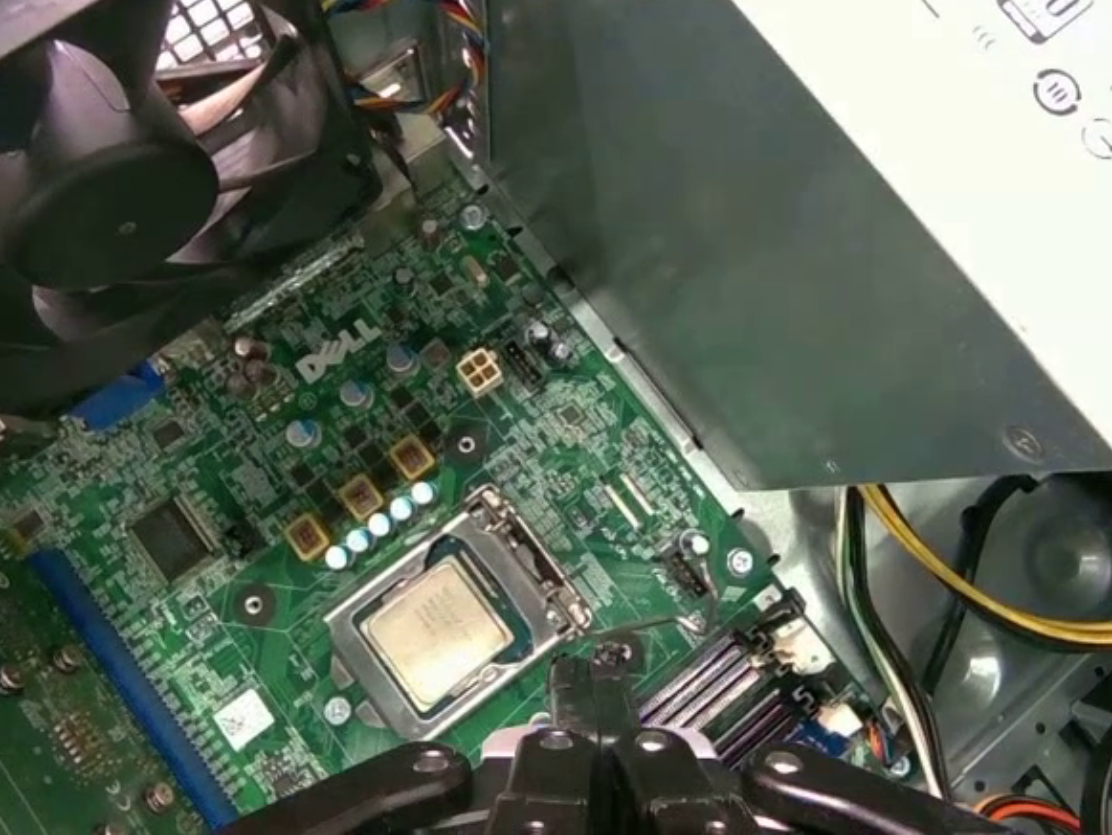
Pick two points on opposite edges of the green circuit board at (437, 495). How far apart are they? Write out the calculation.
Actual span: about 16.0 cm
Endpoints: (155, 687), (618, 373)
Span in pixels = sqrt((618 - 155)^2 + (687 - 373)^2) = 559 px
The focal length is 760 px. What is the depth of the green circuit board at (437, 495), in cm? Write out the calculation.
Distance = focal length * actual span / span in pixels = 760 * 16.0 / 559 = 21.8 cm
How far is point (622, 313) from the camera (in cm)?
22.1
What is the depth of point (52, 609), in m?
0.197
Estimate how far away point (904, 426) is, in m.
0.128
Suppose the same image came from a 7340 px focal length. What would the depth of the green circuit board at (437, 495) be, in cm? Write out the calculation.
Distance = focal length * actual span / span in pixels = 7340 * 16.0 / 559 = 210.1 cm
